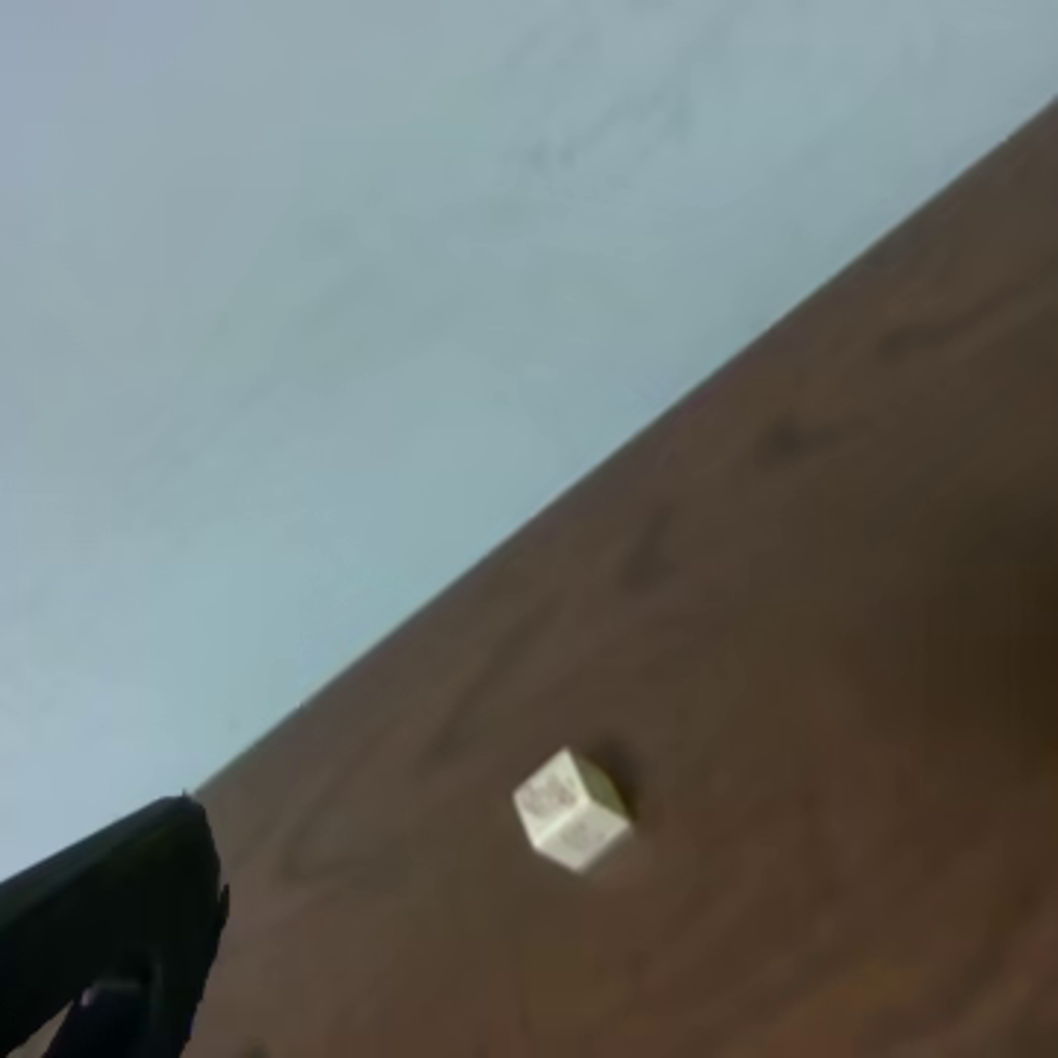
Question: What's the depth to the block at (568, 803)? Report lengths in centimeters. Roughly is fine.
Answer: 37

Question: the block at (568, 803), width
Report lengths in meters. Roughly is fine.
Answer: 0.04

